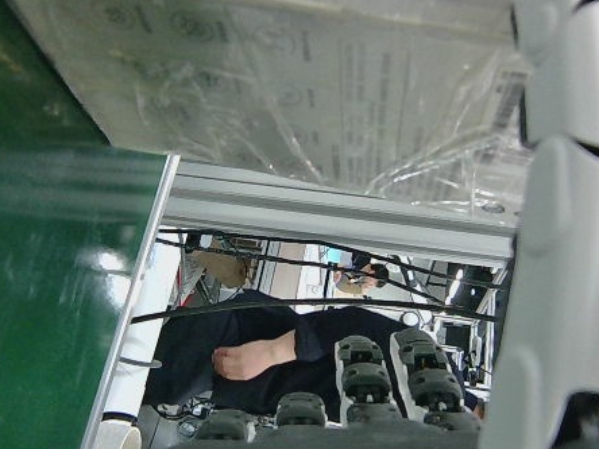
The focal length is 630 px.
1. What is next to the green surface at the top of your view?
A pale package wrapped in clear plastic is next to it.
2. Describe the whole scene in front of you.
A pale printed package in clear plastic fills the top of the view, with a shiny green surface on the left and robot fingers along the right and bottom. Through a gap below a pale metal bar, black cables cross in front of a person in dark clothes whose bare hand is visible. Another person and a cluttered, brightly lit room can be seen in the background.
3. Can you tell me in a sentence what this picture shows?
It shows a close view of a pale, plastic-wrapped package near my grey and white robot fingers, with a person in dark clothes beyond some black cables.
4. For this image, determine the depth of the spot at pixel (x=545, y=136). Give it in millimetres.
74 mm
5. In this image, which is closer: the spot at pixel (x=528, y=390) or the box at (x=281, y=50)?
the spot at pixel (x=528, y=390)
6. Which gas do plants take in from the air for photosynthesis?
Carbon dioxide
